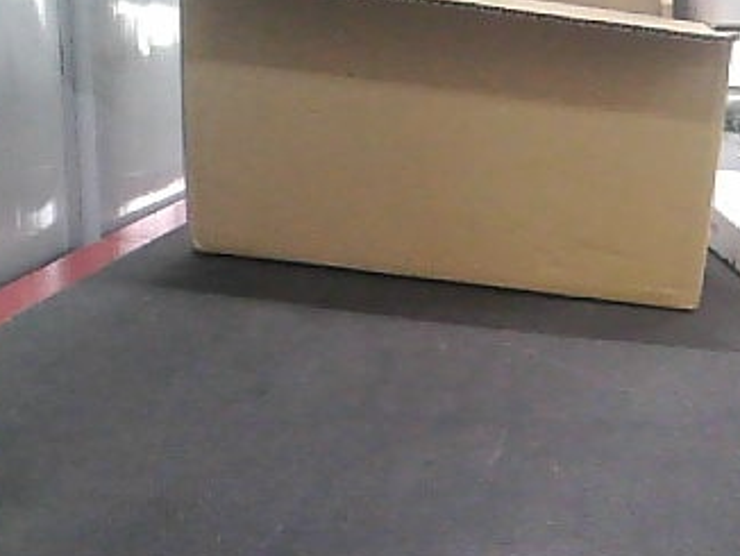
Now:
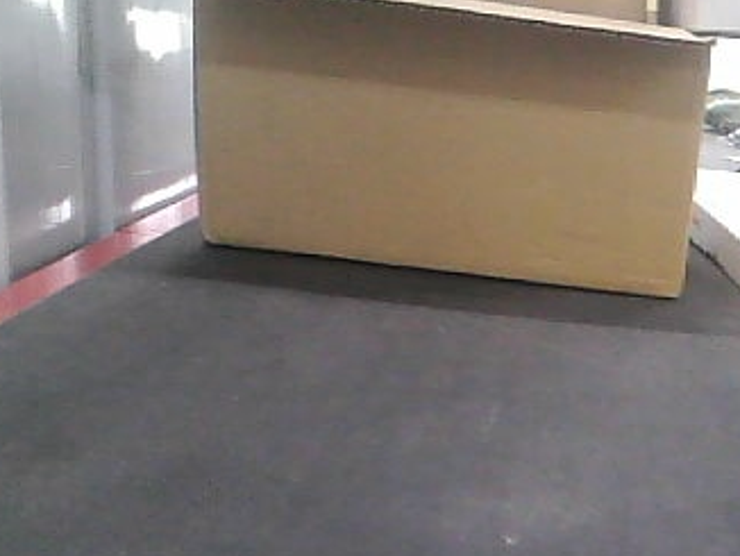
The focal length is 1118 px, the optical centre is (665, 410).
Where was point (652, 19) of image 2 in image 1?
[668, 12]
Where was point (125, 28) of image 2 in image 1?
[112, 22]
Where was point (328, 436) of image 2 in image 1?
[316, 475]
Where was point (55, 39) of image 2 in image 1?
[35, 34]
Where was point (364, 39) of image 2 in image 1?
[362, 34]
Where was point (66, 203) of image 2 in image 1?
[48, 207]
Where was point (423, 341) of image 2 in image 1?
[424, 361]
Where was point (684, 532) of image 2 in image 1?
out of view
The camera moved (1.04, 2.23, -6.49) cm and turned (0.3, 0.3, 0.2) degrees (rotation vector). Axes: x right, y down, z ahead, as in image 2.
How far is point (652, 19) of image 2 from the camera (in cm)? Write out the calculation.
Same point in image 1: (668, 12)
Lens distortion: small
With the camera's turn undone = (668, 12) rotated by (-0.3, -0.3, -0.2) degrees = (661, 19)
Shift in x = 661 − 652 = 9 px, too small to triangulate
Depth ≈ 102.6 cm
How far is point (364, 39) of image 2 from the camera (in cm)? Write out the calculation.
Same point in image 1: (362, 34)
Lens distortion: small
With the camera's turn undone = (362, 34) rotated by (-0.3, -0.3, -0.2) degrees = (355, 41)
Shift in x = 355 − 364 = -9 px, too small to triangulate
Depth ≈ 96.9 cm
